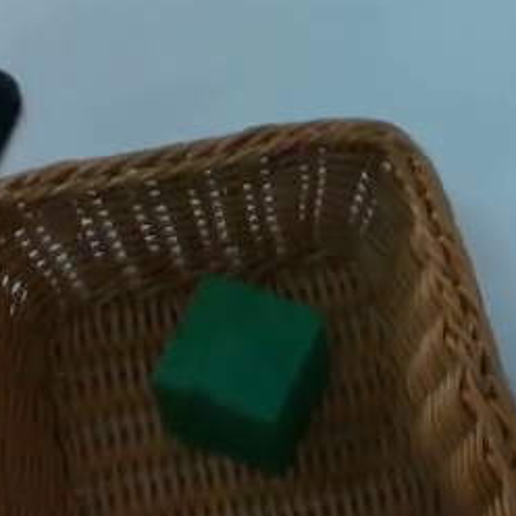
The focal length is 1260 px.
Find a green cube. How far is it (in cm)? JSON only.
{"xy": [244, 369], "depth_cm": 45.0}
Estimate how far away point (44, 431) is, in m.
0.48
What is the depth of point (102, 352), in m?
0.51
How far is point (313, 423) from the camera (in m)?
0.50
